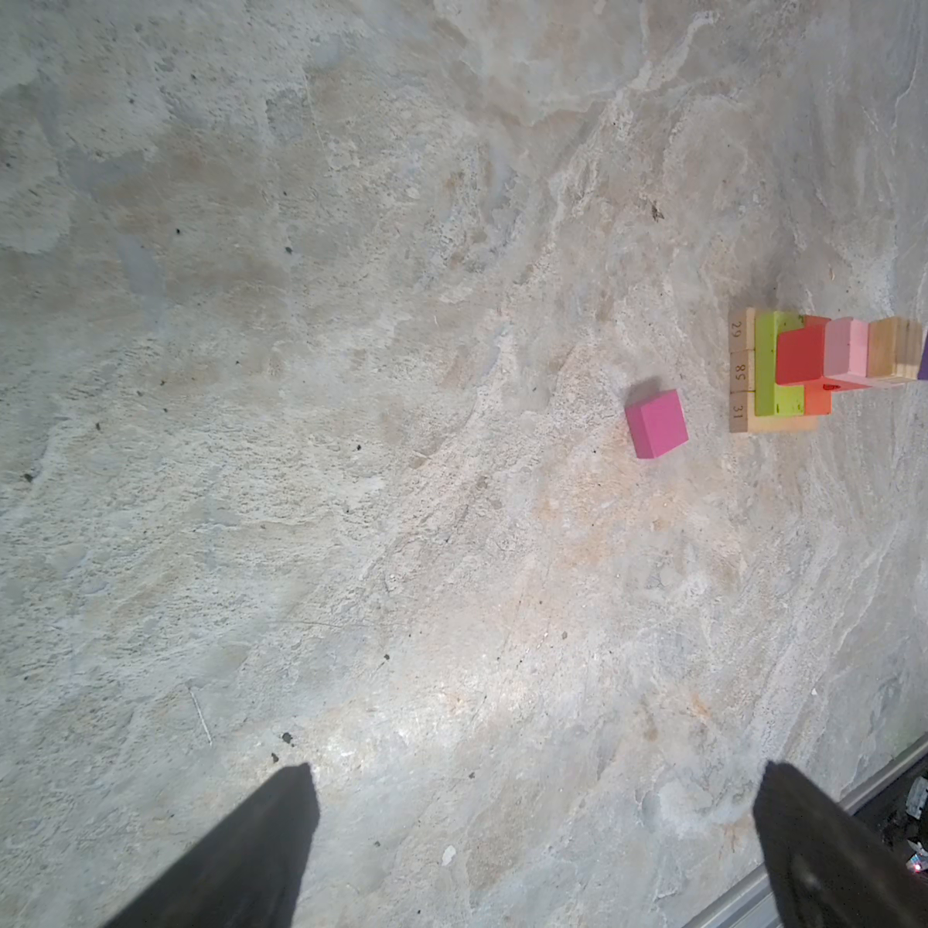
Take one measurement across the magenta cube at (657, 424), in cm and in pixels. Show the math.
True span: about 3.1 cm
Edge pixels: (650, 399), (665, 453)
Span in pixels = sqrt((665 - 650)^2 + (453 - 399)^2) = 56 px
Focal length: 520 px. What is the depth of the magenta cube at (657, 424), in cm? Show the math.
Depth = focal length * true span / span in pixels = 520 * 3.1 / 56 = 28.8 cm
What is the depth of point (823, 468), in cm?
40.4
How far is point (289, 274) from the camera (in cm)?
21.4
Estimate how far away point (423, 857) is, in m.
0.257
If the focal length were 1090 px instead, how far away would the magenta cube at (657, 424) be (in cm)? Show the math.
Depth = focal length * true span / span in pixels = 1090 * 3.1 / 56 = 60.3 cm
